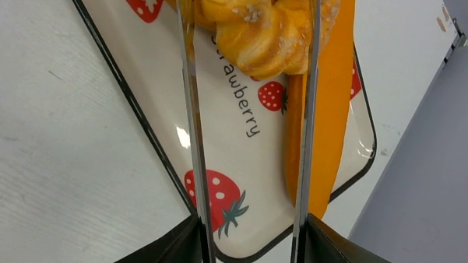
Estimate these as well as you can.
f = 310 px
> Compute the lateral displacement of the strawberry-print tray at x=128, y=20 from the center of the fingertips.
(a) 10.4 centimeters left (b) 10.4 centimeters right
(a) 10.4 centimeters left
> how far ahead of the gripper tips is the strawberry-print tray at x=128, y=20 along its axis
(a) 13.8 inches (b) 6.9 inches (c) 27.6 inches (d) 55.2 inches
(b) 6.9 inches
